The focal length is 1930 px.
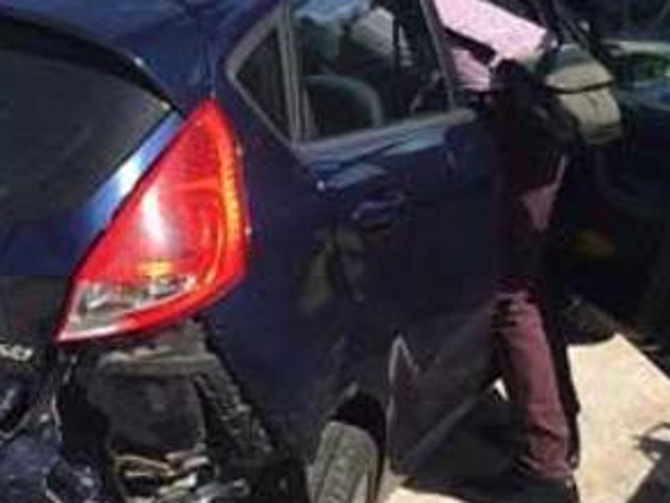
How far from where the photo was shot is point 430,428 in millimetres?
4253

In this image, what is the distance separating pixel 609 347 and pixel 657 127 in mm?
1413

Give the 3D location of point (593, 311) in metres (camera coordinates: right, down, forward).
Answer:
(0.67, 0.15, 4.99)

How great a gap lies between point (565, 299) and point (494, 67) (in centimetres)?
78

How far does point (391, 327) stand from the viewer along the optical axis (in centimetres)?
387

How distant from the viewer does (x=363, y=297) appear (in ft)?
12.3

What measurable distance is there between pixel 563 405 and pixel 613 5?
1197 millimetres

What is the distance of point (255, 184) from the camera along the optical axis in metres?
3.42

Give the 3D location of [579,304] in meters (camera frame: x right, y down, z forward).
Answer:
(0.63, 0.14, 5.02)

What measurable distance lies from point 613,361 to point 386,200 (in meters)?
2.37

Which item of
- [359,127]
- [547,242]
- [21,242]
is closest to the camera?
[21,242]

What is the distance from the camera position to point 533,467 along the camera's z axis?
4777mm

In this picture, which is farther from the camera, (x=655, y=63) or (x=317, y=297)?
(x=655, y=63)

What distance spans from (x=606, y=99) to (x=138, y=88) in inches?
54.2

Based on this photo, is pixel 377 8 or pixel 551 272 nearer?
pixel 377 8

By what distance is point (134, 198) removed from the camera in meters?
3.23

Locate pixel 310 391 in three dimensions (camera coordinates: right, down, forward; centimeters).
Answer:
(-4, 25, 351)

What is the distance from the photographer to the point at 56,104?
3308 mm

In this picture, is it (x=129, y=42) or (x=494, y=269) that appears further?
(x=494, y=269)

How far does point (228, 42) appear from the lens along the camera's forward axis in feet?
11.4

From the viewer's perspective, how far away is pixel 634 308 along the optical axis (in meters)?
4.82

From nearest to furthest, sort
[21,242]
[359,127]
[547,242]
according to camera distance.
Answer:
1. [21,242]
2. [359,127]
3. [547,242]

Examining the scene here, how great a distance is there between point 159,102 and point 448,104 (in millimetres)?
1115
